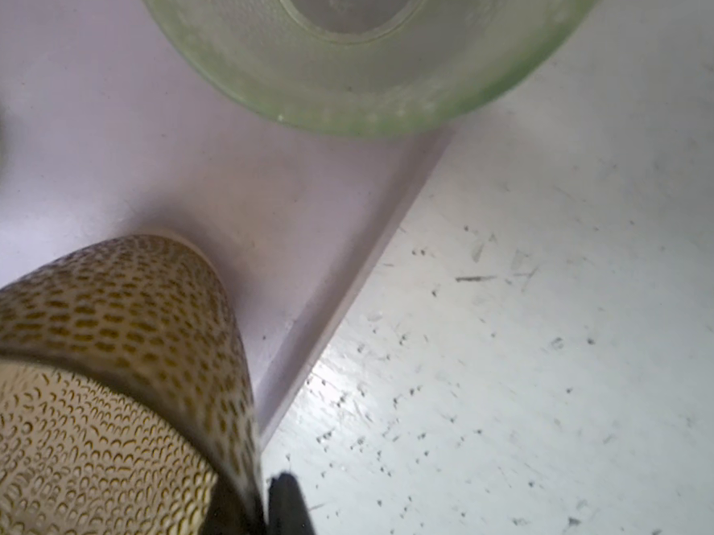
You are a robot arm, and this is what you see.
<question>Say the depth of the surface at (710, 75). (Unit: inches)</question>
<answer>approximately 6.2 inches</answer>
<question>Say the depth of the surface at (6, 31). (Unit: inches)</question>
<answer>approximately 5.6 inches</answer>
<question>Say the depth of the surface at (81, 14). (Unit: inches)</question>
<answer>approximately 5.5 inches</answer>
